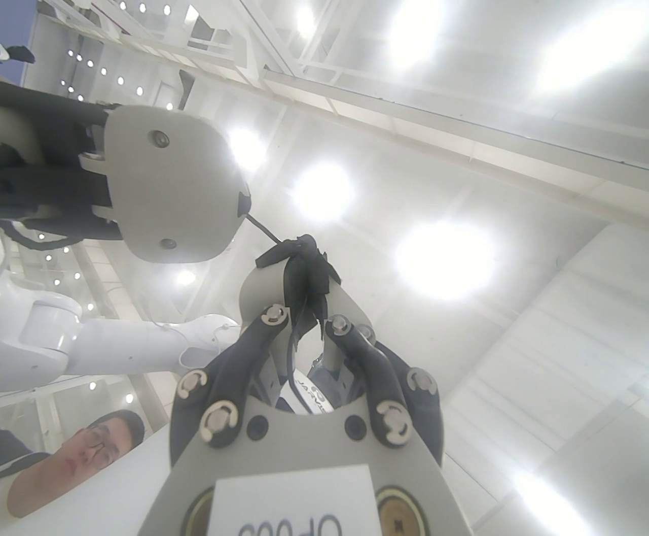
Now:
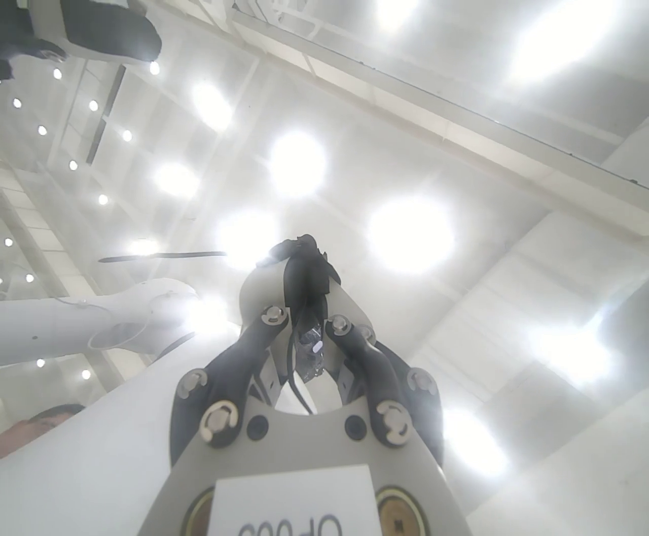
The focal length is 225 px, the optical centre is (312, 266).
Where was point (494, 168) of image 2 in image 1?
[532, 183]
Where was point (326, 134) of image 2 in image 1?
[350, 164]
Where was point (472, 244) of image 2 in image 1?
[516, 263]
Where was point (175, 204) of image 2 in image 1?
hidden
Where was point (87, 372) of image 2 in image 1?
[132, 395]
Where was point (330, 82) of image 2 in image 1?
[352, 118]
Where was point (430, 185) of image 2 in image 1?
[461, 204]
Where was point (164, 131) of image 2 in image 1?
hidden
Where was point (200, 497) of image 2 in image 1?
on the gripper
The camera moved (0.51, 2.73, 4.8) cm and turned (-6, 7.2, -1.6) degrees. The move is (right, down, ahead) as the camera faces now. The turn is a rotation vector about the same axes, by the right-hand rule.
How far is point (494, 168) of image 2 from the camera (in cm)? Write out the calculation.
Same point in image 1: (532, 183)
Lens distortion: small
With the camera's turn undone = (532, 183) rotated by (6, -7.2, 1.6) degrees = (492, 171)
Shift in y = 171 − 168 = 3 px, too small to triangulate
Depth by eye ≈ 444.7 cm
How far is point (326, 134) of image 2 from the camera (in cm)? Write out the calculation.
Same point in image 1: (350, 164)
Lens distortion: small
With the camera's turn undone = (350, 164) rotated by (6, -7.2, 1.6) degrees = (326, 137)
Shift in y = 137 − 134 = 3 px, too small to triangulate
Depth by eye ≈ 501.7 cm
